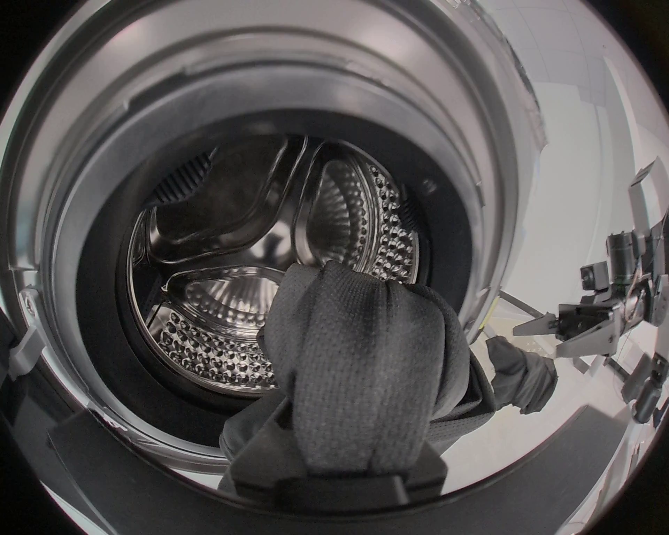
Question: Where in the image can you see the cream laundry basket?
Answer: I can't spot any cream laundry basket.

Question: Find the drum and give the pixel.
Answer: (x=230, y=279)

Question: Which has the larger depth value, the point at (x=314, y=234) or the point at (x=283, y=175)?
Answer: Looks like the point at (x=314, y=234).

